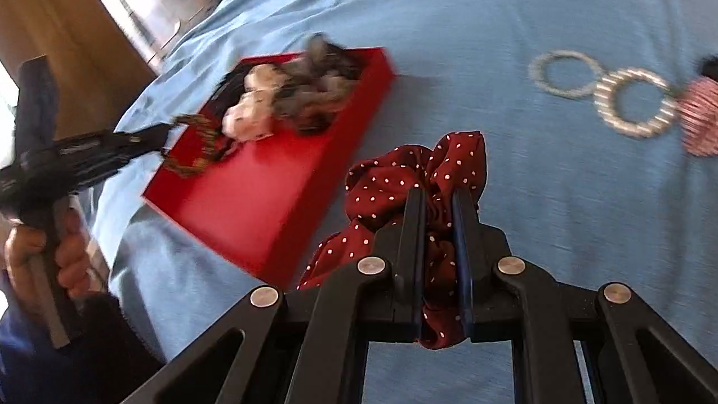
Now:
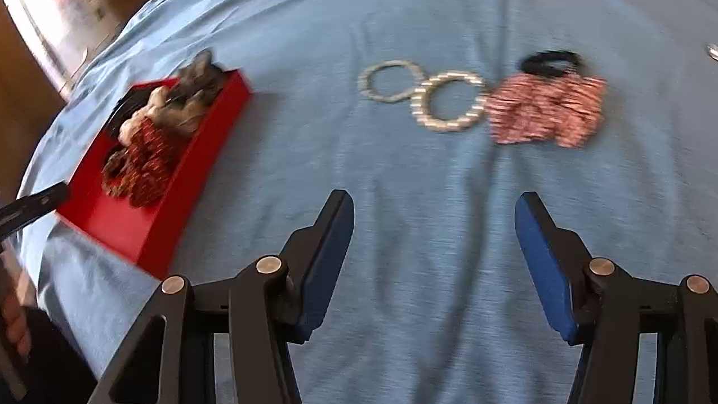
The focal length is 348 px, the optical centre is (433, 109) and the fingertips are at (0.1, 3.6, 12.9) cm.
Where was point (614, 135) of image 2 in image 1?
out of view
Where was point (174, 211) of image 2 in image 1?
[309, 206]
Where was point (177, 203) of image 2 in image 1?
[313, 197]
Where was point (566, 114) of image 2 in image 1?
out of view
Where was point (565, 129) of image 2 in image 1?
out of view
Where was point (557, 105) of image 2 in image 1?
out of view
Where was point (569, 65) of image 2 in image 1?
out of view
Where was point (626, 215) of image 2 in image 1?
out of view
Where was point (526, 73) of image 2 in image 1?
[709, 78]
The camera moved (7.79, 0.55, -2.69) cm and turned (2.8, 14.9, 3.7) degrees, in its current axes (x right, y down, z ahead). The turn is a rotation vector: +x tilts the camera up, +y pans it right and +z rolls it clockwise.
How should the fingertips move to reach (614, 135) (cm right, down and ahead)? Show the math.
Same point in image 1: out of view, so can't triangulate
Depth: about 24.6 cm
Right of the camera: about 14.3 cm
Down from the camera: about 2.1 cm
From the fingertips = (right, down, depth) - fingertips = (14.3, 2.1, 24.6) - (0.1, 3.6, 12.9) = (14.2, -1.5, 11.7) cm
Is that point where the fingertips would close? no
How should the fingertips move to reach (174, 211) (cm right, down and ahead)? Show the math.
Same point in image 1: (309, 206)
Lens distortion: too large to triangulate
Depth: about 22.8 cm
Right of the camera: about -22.3 cm
Down from the camera: about 8.8 cm
From the fingertips = (right, down, depth) - fingertips = (-22.3, 8.8, 22.8) - (0.1, 3.6, 12.9) = (-22.4, 5.2, 9.9) cm
Is that point where the fingertips would close? no
